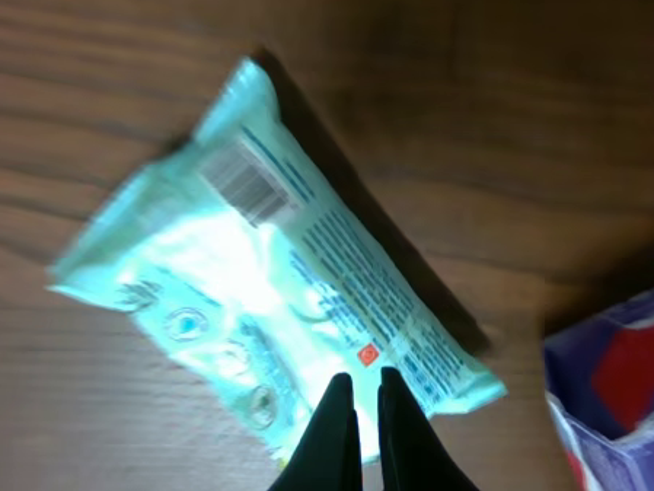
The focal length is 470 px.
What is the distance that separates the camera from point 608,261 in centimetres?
15.9

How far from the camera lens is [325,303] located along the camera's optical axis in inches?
5.27

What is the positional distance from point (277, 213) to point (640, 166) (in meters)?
0.121

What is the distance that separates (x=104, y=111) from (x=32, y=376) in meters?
0.096

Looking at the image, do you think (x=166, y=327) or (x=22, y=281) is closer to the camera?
(x=166, y=327)

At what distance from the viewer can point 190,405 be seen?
17.2 cm

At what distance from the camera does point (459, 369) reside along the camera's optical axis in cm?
15.3

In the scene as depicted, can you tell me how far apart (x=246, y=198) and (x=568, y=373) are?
11.4 centimetres

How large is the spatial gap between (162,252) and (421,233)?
0.264 ft

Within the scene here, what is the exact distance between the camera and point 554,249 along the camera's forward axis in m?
0.158

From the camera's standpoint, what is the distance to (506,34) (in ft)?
0.465

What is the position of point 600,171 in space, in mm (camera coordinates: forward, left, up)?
(151, -91, 25)

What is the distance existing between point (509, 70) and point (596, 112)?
0.107 feet

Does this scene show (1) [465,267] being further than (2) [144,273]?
Yes

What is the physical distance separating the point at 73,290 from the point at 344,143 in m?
0.090

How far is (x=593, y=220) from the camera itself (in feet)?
0.509

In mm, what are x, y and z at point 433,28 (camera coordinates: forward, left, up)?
(141, -33, 66)

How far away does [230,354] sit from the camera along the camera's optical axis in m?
0.143

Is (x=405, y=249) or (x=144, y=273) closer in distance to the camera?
(x=144, y=273)

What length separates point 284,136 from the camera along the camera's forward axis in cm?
13.4

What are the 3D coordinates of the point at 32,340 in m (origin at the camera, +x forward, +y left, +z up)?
(0.166, 0.100, -0.032)
